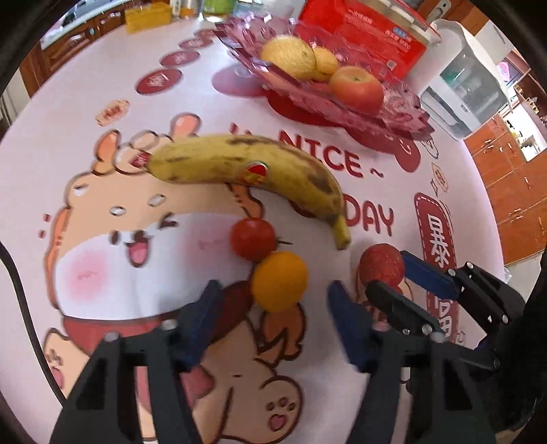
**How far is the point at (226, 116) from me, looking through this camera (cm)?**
~16.8 cm

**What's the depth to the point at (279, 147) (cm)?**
~12.8 cm

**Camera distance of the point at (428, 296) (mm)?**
~170 mm

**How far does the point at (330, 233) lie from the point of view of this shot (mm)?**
~157 mm

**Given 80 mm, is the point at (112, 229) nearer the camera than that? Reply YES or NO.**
NO

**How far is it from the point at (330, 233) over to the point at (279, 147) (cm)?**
~7.4 cm

